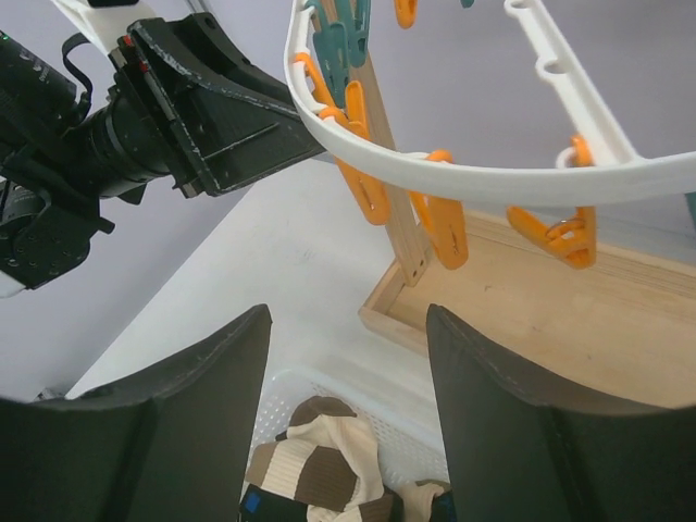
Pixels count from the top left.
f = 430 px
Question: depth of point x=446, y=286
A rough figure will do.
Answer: 66cm

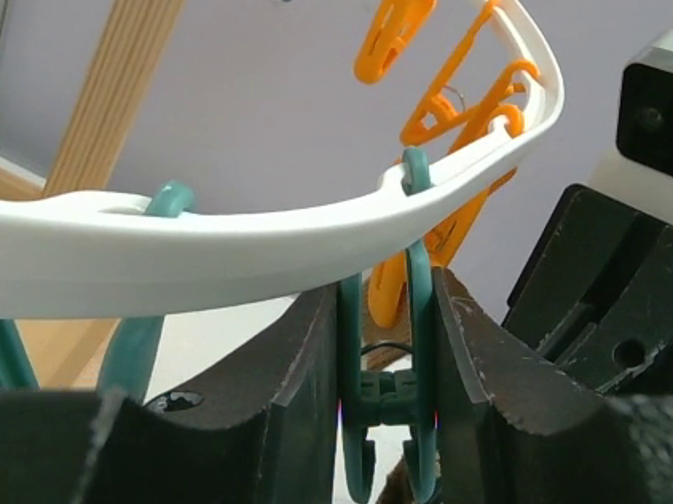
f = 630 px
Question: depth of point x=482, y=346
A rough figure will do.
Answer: 10cm

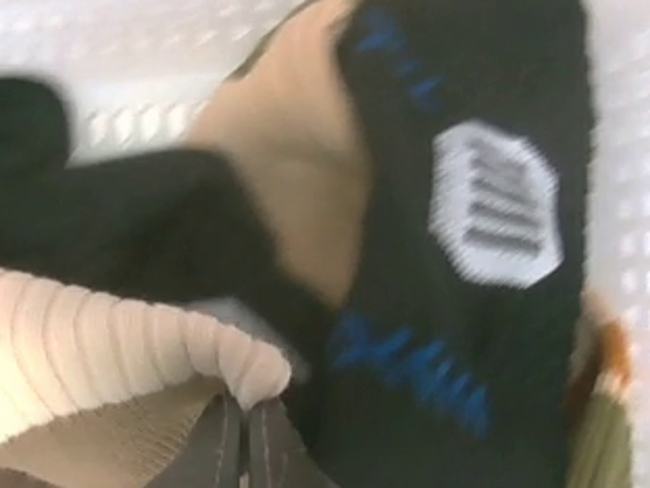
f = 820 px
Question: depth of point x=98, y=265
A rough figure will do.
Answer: 23cm

